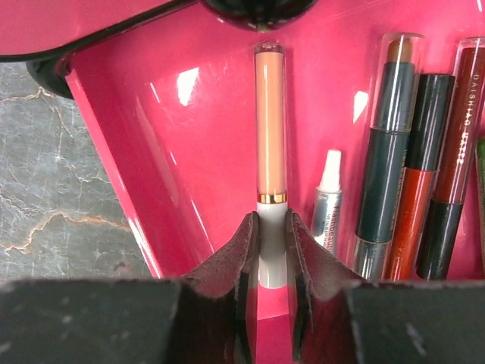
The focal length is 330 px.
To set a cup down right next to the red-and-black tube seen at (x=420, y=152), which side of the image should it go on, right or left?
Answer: right
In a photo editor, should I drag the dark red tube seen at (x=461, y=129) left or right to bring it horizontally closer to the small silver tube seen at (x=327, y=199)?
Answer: left
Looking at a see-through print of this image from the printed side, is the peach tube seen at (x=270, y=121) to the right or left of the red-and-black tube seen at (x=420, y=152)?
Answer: left
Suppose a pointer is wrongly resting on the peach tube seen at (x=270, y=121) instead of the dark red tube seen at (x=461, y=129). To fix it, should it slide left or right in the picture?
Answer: right
